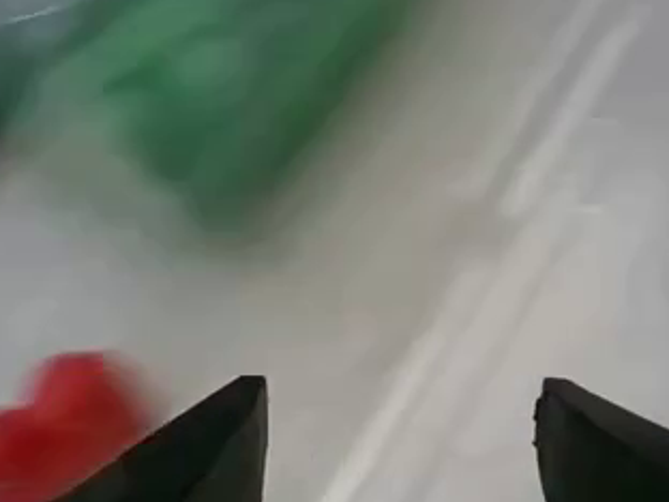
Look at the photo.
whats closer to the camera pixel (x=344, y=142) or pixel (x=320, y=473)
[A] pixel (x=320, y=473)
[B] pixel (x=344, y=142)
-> A
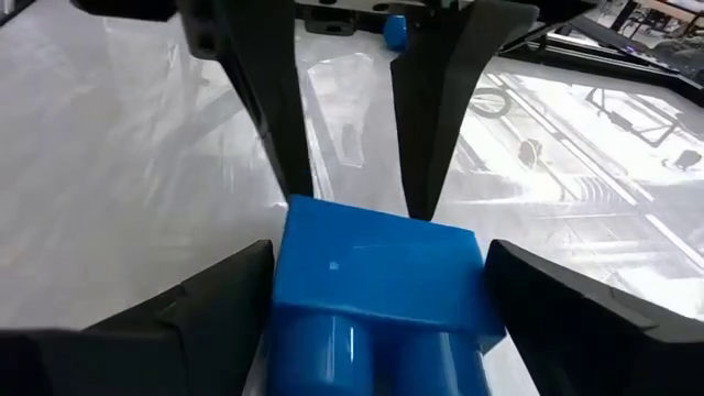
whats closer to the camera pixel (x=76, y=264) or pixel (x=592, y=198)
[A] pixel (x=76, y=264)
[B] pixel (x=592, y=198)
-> A
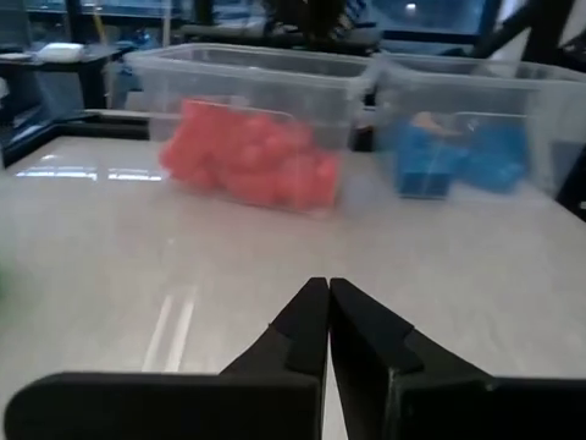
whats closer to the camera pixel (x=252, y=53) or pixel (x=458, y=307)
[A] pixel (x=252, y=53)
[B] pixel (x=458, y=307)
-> B
